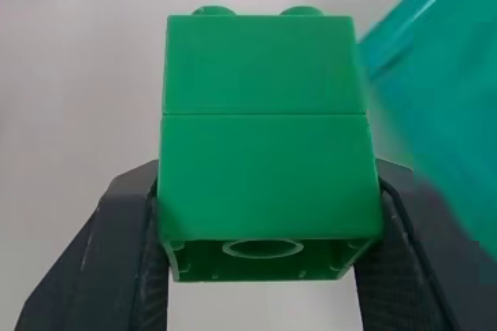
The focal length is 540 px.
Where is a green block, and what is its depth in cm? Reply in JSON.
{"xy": [266, 133], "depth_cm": 8.4}
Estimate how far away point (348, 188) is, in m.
0.08
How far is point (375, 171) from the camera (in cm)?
8.1
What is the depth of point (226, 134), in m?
0.08
